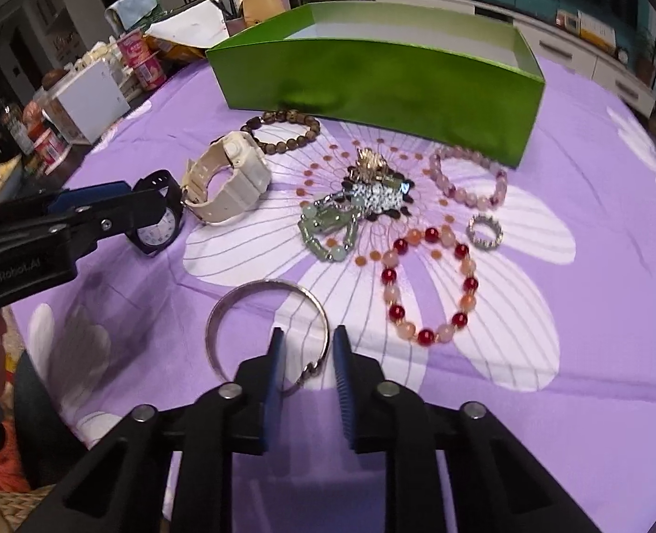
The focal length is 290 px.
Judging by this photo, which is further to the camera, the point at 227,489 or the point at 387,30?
the point at 387,30

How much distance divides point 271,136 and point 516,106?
7.34 inches

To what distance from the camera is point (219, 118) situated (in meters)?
0.248

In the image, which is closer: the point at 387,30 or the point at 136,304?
the point at 136,304

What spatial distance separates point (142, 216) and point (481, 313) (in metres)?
0.177

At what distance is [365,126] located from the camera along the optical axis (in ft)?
0.685

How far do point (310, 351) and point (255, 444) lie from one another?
6.7cm

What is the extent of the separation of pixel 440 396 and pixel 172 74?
608 mm

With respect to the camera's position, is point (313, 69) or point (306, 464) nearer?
point (306, 464)

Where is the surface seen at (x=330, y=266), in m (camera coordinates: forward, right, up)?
(0.151, 0.001, 0.000)

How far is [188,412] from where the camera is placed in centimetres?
6.5

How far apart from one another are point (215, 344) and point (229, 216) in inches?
3.06

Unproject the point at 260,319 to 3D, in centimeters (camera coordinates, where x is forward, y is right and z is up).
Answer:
(14.1, -3.4, -2.7)

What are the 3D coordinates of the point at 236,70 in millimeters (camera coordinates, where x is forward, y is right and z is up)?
(204, -79, 176)

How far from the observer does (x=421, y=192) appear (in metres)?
0.169

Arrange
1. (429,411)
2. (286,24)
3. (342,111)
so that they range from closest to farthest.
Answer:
1. (429,411)
2. (342,111)
3. (286,24)

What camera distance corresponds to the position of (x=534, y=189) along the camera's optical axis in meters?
0.160

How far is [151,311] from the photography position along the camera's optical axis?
0.493 ft

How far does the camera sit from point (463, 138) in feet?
0.574

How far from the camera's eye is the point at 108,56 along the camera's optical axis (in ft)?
1.112

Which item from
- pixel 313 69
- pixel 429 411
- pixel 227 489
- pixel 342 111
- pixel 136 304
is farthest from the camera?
pixel 342 111

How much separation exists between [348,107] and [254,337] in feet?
0.590

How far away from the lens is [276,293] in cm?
14.7
